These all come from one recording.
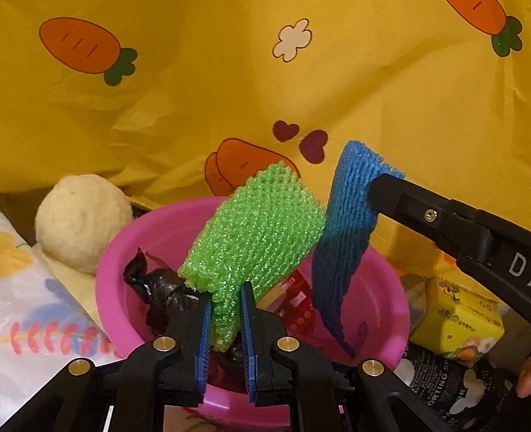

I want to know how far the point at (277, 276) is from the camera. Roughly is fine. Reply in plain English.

I'd say 6 in.

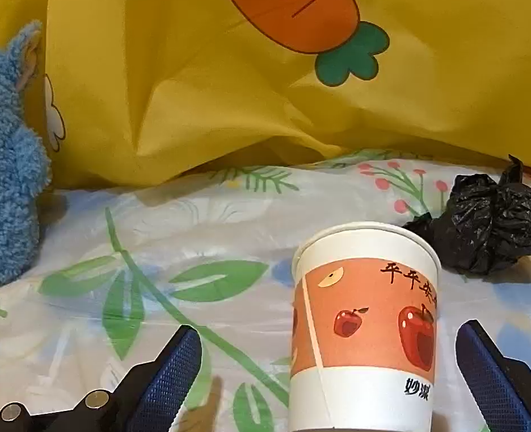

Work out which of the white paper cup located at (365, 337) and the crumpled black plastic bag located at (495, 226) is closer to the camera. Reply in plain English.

It looks like the white paper cup is nearer.

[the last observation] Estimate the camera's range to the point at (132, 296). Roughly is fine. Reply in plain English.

It's roughly 8 in from the lens.

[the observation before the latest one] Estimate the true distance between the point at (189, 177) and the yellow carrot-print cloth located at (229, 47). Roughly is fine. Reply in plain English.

Straight line: 9 in.

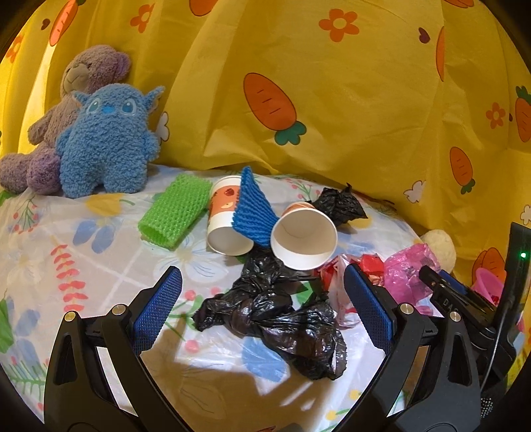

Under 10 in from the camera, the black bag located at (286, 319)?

Yes

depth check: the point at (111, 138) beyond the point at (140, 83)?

No

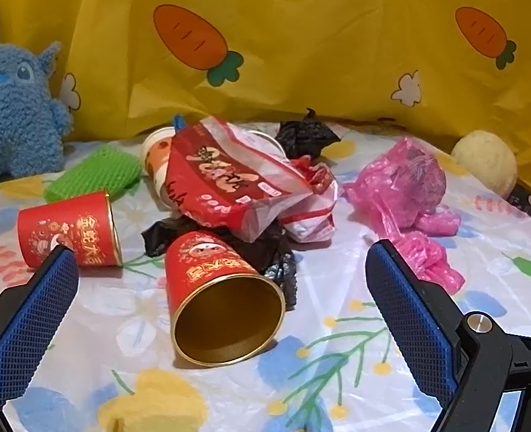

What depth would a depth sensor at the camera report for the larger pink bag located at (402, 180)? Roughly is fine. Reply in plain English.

The depth is 14 in.

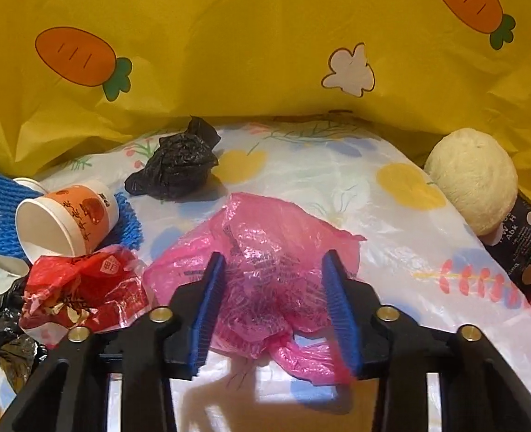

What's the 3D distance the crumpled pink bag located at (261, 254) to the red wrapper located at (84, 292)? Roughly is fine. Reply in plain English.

roughly 4 in

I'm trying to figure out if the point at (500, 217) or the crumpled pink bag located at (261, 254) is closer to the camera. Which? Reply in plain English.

That would be the crumpled pink bag located at (261, 254).

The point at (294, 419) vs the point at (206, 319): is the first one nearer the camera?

No

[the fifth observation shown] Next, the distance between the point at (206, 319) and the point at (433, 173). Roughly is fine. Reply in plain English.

Close to 13 in.

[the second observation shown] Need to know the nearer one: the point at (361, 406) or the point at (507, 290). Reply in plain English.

The point at (361, 406) is in front.

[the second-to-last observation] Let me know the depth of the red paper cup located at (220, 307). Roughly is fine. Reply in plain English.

I'd estimate 10 in.

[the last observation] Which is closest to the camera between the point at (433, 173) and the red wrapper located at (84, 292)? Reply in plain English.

The red wrapper located at (84, 292).

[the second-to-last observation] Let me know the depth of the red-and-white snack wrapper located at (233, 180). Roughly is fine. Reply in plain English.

It's about 12 in away.

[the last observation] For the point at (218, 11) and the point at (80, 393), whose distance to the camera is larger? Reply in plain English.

The point at (218, 11) is more distant.

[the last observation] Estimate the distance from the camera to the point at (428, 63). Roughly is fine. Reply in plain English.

Roughly 12 in from the viewpoint.

